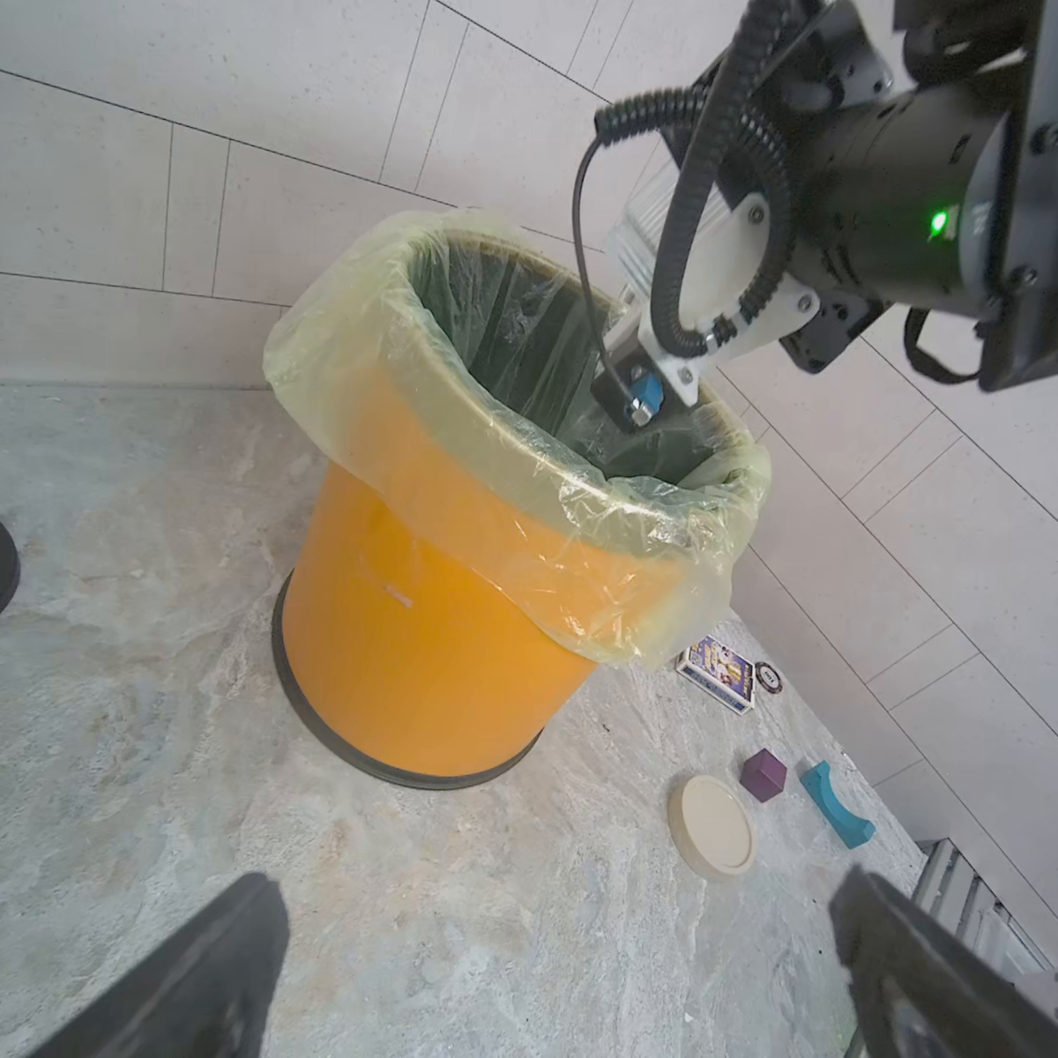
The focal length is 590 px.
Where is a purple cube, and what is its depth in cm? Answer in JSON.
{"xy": [762, 773], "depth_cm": 55.3}
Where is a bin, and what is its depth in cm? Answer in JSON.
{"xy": [521, 545], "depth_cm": 26.4}
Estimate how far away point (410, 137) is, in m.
0.506
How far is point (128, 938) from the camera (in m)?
0.287
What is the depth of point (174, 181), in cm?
42.8
